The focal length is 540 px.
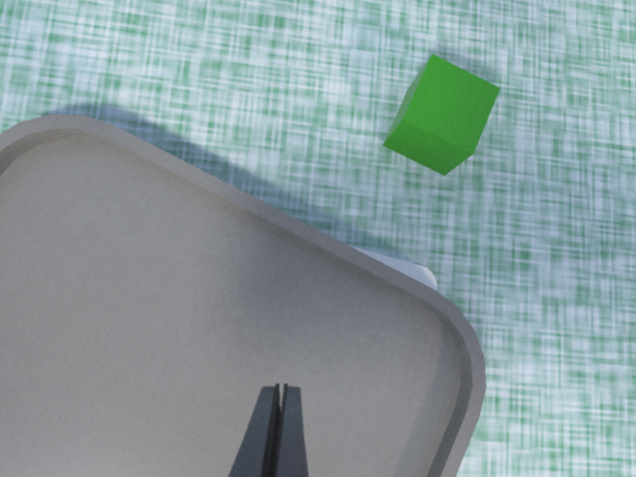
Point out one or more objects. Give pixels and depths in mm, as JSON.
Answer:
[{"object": "block", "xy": [442, 115], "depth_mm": 209}, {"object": "tray", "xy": [194, 325], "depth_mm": 209}]

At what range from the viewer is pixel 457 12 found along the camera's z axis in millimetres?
253

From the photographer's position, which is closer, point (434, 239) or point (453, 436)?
point (453, 436)

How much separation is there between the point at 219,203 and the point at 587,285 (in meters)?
0.166

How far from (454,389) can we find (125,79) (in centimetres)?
18.8

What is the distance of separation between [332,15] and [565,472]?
0.223 metres

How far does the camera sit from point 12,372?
198 mm

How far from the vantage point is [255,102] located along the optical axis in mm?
232

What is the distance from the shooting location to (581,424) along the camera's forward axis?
228 millimetres

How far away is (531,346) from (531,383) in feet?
0.052

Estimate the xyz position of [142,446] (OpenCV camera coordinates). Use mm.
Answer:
(-65, 77, 200)

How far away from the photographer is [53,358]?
0.200 metres

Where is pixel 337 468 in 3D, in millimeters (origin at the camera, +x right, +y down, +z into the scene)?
(7, 89, 208)

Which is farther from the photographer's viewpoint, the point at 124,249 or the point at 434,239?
the point at 434,239

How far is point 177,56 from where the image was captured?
230mm

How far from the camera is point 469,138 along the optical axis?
8.22 inches

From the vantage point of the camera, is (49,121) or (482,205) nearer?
(49,121)

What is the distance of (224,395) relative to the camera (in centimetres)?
20.7
